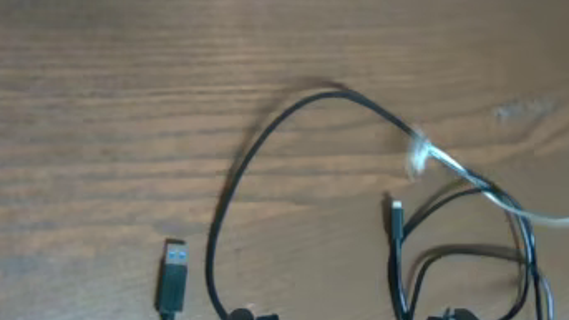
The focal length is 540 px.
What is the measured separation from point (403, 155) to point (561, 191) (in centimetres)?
19.1

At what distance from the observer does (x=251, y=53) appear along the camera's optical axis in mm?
380

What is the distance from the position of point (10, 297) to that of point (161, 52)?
0.163m

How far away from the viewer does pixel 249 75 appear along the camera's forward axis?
0.377m

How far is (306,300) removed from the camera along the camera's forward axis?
1.210 ft

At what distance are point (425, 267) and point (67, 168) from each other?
10.29 inches

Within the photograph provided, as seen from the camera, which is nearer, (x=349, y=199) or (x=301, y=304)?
(x=301, y=304)

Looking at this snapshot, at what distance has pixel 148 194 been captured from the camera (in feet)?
1.107

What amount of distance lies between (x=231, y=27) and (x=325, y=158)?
113 millimetres

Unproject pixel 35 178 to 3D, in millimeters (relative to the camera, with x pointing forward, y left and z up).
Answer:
(315, 135, -10)

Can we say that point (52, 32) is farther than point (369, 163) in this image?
No

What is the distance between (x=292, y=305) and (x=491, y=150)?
23.0cm

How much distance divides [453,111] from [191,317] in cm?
26.8

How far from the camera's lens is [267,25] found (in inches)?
15.31

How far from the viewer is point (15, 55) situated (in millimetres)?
320

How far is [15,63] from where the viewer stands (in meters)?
0.319

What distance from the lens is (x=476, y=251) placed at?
438mm

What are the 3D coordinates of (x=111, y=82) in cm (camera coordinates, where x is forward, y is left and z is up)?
(33.9, 10.2, 4.7)

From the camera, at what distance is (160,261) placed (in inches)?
13.16

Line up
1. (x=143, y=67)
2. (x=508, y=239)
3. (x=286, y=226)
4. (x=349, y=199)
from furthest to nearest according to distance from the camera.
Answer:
1. (x=508, y=239)
2. (x=349, y=199)
3. (x=286, y=226)
4. (x=143, y=67)

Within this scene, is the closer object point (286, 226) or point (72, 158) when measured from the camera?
point (72, 158)

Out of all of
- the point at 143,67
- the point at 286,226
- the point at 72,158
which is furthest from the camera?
the point at 286,226

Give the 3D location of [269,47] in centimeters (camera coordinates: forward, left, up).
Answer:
(38.7, 0.9, 8.0)
